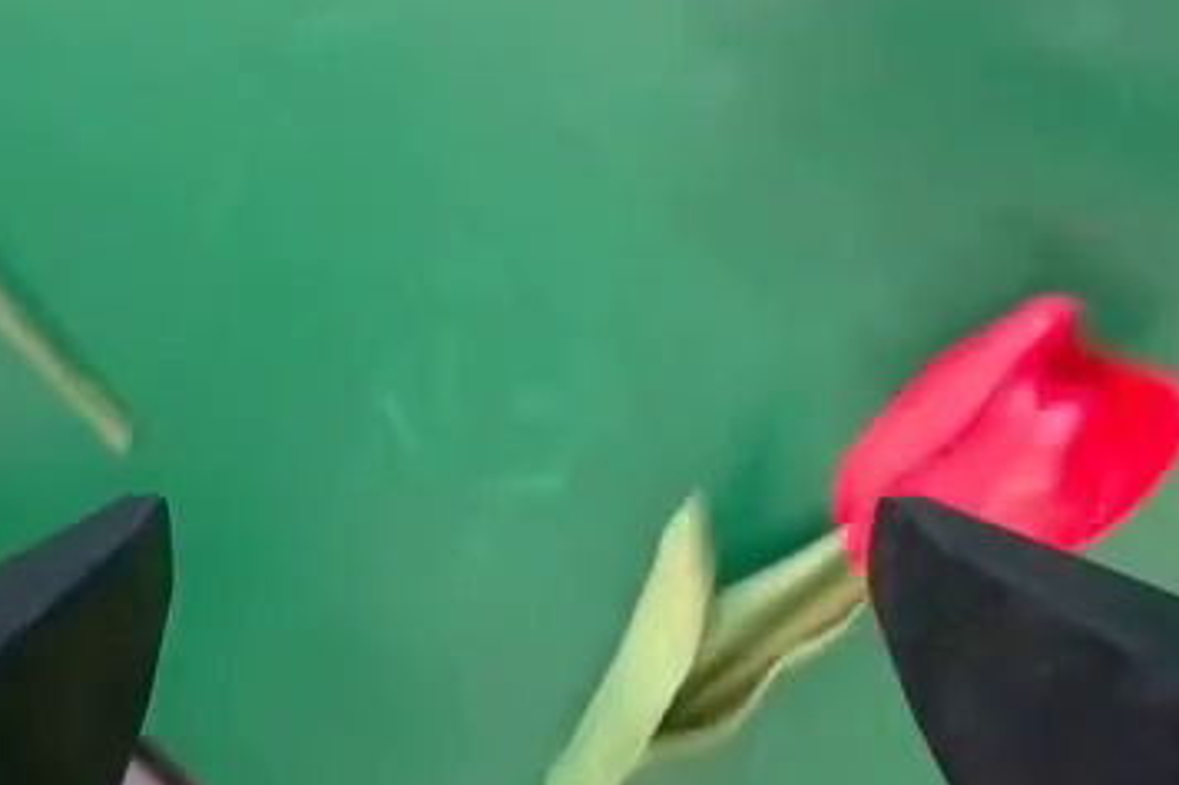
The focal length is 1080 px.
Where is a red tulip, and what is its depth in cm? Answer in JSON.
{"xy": [1034, 432], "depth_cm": 14.5}
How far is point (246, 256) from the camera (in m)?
0.250
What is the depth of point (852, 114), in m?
0.167
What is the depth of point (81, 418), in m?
0.311
